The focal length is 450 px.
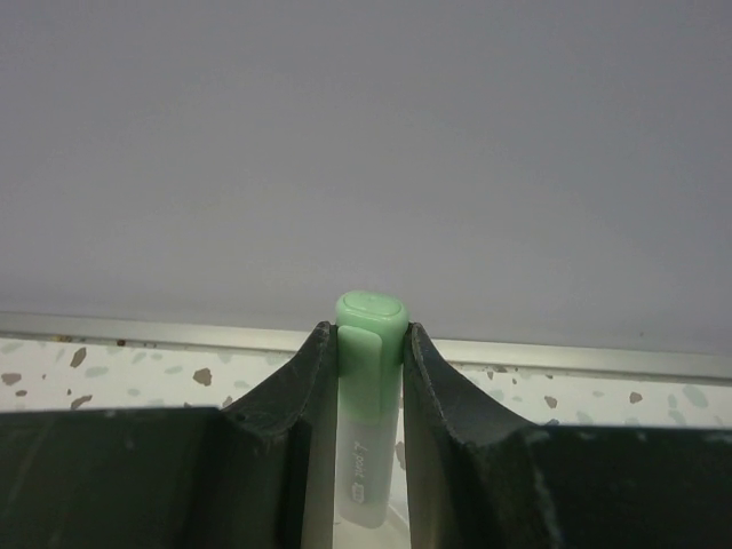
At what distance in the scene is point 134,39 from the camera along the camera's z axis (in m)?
0.219

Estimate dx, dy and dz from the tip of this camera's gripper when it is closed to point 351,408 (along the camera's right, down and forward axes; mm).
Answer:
(-7, 25, 3)

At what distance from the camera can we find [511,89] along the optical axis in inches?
8.66

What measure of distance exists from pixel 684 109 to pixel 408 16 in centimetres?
14.2

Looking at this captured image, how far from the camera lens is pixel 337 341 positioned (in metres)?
0.142

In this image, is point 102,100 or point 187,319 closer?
point 102,100

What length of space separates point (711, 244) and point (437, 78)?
217 mm

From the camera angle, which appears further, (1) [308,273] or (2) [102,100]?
(1) [308,273]

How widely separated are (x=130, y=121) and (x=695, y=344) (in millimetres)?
460

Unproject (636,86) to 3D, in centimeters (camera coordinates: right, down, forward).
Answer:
(12.4, -9.3, 21.1)

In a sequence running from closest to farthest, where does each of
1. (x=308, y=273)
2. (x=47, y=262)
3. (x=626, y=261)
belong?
1. (x=626, y=261)
2. (x=308, y=273)
3. (x=47, y=262)

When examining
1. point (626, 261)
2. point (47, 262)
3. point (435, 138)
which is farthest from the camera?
point (47, 262)

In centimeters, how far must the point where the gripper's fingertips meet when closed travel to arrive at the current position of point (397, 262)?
19.9

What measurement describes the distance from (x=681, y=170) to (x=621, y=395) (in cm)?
19.4

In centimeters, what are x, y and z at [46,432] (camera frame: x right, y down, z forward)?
(-2.5, 1.1, 3.3)

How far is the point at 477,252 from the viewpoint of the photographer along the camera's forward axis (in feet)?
1.067

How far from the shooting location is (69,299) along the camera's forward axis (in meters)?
0.446

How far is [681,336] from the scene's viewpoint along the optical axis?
378 mm

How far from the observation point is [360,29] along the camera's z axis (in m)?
0.204

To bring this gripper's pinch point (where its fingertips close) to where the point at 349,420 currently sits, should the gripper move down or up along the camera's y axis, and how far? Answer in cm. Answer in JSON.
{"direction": "down", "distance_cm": 3.0}

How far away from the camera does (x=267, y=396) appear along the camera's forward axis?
87mm

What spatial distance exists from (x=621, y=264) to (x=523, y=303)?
8.1 cm

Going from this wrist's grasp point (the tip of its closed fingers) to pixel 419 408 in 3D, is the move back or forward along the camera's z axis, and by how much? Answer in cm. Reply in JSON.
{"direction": "back", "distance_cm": 5.5}

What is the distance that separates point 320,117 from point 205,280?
21.0cm

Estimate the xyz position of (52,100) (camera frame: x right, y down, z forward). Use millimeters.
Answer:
(-184, -103, 253)

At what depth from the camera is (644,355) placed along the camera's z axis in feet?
1.261

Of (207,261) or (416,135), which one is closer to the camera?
(416,135)
